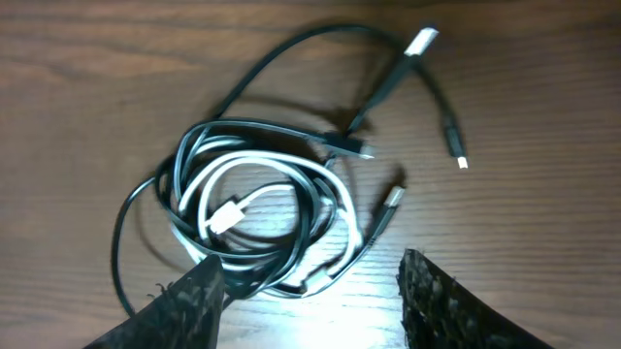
| estimated depth of pixel (109, 59) | 197 mm |
| estimated depth of pixel (251, 223) | 207 mm |
| estimated depth of pixel (31, 85) | 209 mm |
| estimated depth of pixel (389, 204) | 189 mm |
